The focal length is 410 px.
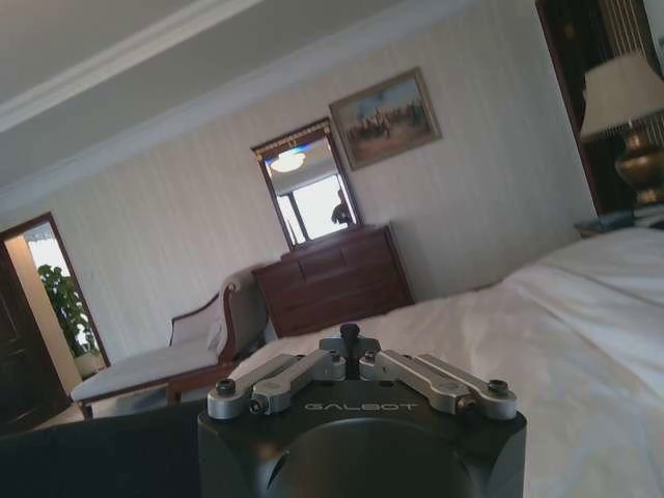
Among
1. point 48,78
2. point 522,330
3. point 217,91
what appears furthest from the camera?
point 217,91

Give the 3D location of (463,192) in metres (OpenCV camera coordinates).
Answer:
(1.144, -0.503, 3.406)

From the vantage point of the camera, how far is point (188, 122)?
3.770 meters

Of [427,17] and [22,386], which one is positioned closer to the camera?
[427,17]

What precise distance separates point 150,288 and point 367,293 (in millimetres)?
2312

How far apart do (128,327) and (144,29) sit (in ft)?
9.477

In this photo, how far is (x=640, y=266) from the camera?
972 millimetres

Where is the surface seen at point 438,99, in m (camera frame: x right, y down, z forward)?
(0.919, -1.267, 3.341)

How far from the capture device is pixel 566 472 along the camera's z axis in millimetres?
558

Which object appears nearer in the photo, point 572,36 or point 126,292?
point 572,36

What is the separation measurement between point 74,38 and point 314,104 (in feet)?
5.890

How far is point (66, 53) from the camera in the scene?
2644 mm

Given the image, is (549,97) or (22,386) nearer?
(549,97)

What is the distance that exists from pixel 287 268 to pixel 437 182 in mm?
1452

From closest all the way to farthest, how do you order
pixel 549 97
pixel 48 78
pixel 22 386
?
pixel 48 78 → pixel 549 97 → pixel 22 386

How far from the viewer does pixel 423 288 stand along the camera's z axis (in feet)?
11.762

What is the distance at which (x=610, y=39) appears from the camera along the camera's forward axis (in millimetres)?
2282

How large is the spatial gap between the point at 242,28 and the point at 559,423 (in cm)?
298.3

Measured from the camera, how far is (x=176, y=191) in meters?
3.911

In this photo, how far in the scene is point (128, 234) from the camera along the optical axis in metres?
4.085

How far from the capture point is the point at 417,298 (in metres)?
3.593

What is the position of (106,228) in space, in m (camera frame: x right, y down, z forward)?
(-2.252, -0.241, 4.124)

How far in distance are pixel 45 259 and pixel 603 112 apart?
16.594ft
